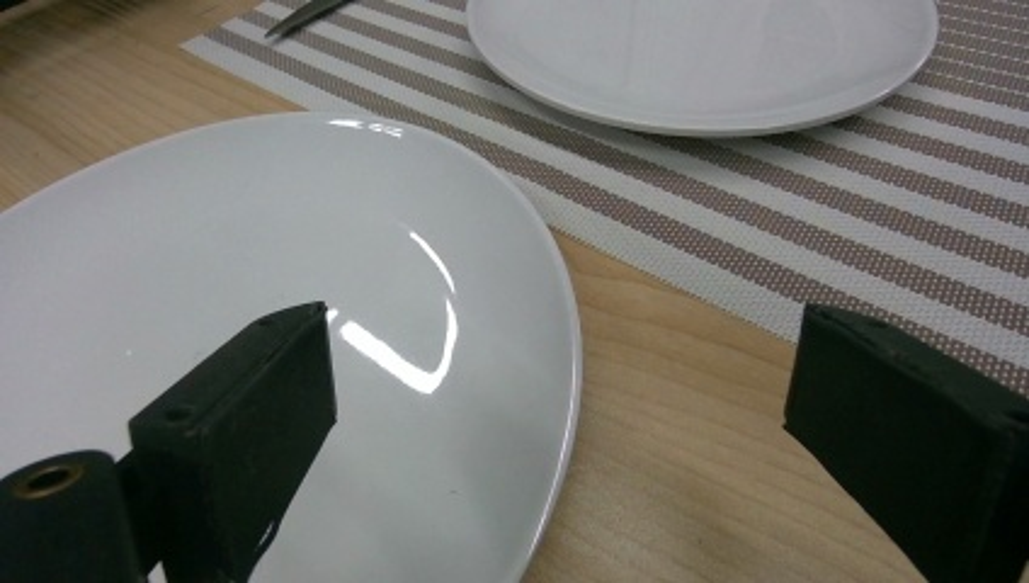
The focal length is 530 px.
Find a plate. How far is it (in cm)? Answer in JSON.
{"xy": [680, 66], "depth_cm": 22.9}
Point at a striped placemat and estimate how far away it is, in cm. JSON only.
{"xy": [860, 212], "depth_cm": 17.9}
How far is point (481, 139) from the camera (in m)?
0.22
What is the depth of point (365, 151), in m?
0.19
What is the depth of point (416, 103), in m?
0.23
